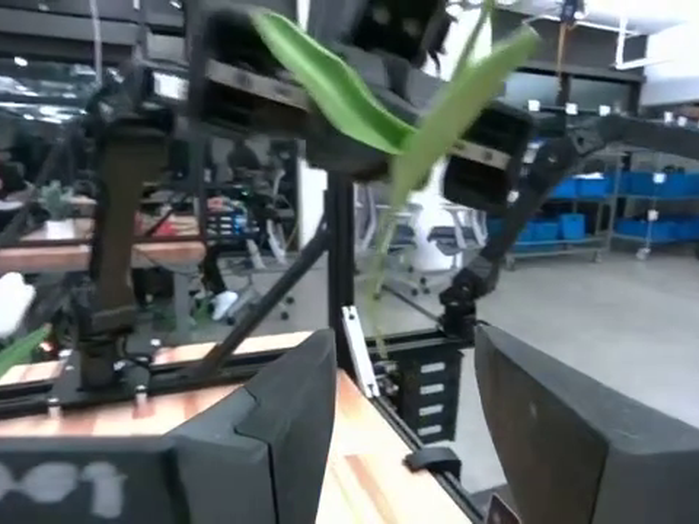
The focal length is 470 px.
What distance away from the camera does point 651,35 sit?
16.507ft

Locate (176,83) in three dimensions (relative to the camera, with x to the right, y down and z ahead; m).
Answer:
(-0.167, -0.174, 0.465)

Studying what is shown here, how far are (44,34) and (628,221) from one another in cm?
595.9

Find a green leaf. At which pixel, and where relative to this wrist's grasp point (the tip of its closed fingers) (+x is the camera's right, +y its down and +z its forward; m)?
(337, 90), offset (-0.018, -0.077, 0.048)

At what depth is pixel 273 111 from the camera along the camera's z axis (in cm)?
24.7

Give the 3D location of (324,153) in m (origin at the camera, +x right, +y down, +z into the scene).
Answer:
(-0.013, -0.055, 0.241)

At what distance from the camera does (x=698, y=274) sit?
15.824 ft

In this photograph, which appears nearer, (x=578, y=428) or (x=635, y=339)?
(x=578, y=428)

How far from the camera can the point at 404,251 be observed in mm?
4279

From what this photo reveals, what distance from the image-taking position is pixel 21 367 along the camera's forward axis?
76.0 centimetres

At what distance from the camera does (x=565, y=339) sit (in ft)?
10.232

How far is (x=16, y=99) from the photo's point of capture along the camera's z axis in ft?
12.256

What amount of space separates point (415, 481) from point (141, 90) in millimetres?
503

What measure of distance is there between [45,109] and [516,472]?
461.3 centimetres

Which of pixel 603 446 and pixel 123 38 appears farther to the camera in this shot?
pixel 123 38

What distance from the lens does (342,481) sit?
0.511 meters

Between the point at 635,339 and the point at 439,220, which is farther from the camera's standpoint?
the point at 439,220

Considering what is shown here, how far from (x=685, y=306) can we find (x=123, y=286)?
14.663ft
